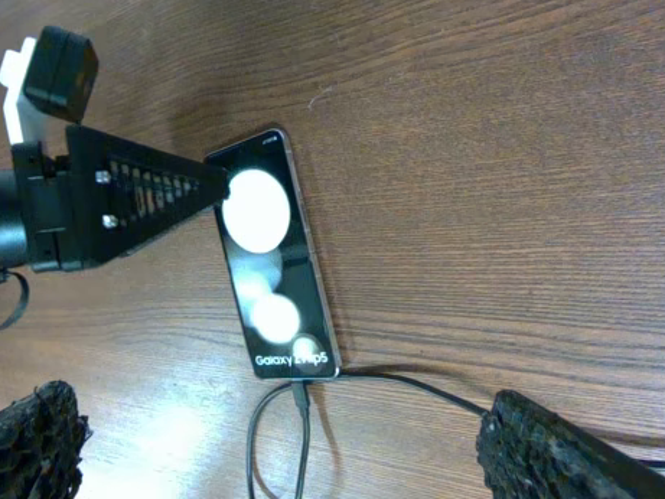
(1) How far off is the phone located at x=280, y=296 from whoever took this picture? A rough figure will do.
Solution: Roughly 32 centimeters.
